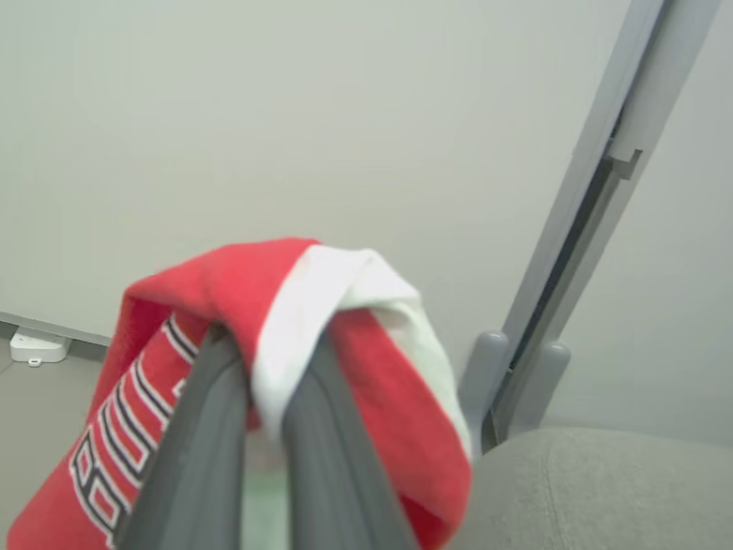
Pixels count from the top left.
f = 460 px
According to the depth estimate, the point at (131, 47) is 48.5 cm from the camera.
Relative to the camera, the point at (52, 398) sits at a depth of 66.0 cm.
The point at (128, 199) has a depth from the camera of 57.9 cm.
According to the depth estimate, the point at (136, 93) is 51.1 cm from the camera.
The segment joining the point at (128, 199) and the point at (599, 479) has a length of 58.4 cm.
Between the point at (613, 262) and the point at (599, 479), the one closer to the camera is the point at (599, 479).
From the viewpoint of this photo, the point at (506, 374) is 71.2 cm away.
